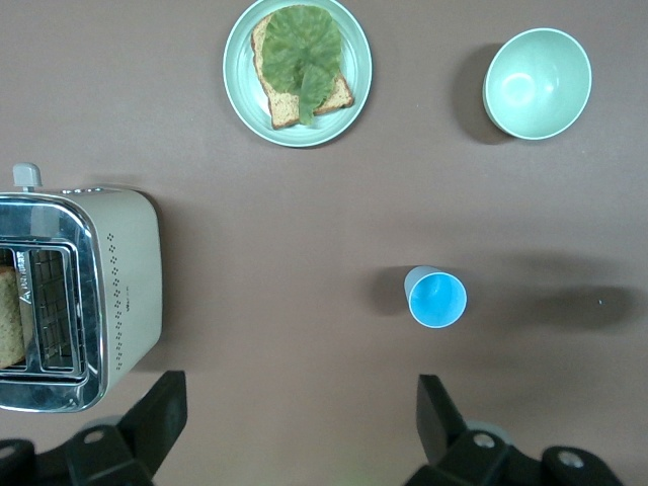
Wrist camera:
**State whether the toaster located at column 81, row 304 appears left or right of the gripper.**
left

**Compute the distance along the gripper's forward axis from the finger tips to the toaster located at column 81, row 304. Give it in cm.**
25.9 centimeters

